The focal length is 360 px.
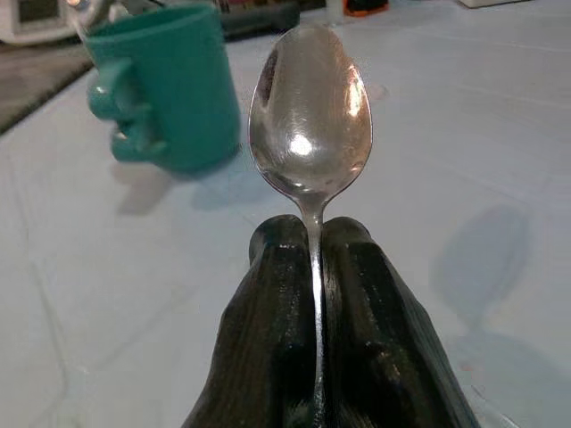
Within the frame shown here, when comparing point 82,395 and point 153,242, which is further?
point 153,242

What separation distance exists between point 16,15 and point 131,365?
2.717 feet

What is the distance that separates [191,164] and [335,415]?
0.201 meters

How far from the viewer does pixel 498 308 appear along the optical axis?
0.137m

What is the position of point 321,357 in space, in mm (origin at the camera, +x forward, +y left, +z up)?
(71, -7, -30)

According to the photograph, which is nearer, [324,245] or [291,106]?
[324,245]

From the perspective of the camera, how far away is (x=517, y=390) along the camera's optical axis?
114 mm

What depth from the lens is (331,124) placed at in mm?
116

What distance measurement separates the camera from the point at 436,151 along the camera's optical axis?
0.226m

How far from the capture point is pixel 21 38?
2.274ft

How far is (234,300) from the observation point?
0.224 feet

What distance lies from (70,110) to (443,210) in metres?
0.407

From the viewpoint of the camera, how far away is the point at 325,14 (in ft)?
1.803

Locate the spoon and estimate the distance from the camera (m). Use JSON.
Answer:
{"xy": [310, 116], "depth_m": 0.116}

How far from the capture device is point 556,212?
170mm

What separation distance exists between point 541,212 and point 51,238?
0.268 m

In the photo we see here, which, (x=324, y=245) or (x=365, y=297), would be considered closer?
(x=365, y=297)

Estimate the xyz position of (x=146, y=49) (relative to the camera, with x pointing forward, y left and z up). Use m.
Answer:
(0.188, 0.072, 0.083)
